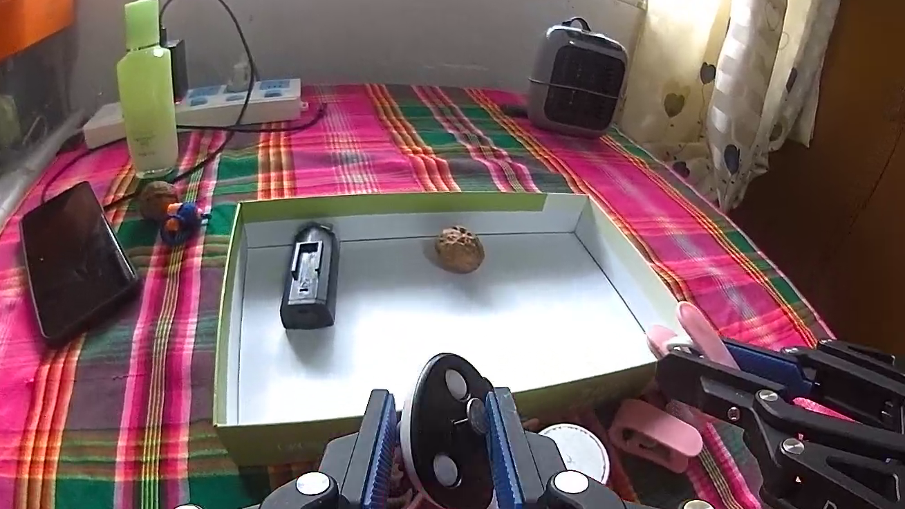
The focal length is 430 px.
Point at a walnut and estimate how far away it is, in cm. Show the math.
Pixel: (460, 249)
Edges: (453, 226), (466, 272)
Span in pixels = sqrt((466 - 453)^2 + (272 - 226)^2) = 48 px
Real span: about 2.8 cm
Depth = focal length * real span / span in pixels = 430 * 2.8 / 48 = 25.1 cm
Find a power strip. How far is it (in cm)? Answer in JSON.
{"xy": [275, 99], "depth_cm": 38.2}
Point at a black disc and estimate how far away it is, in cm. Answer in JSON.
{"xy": [444, 445], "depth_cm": 10.3}
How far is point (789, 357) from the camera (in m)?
0.124
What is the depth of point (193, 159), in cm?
32.7
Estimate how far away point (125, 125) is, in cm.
25.9
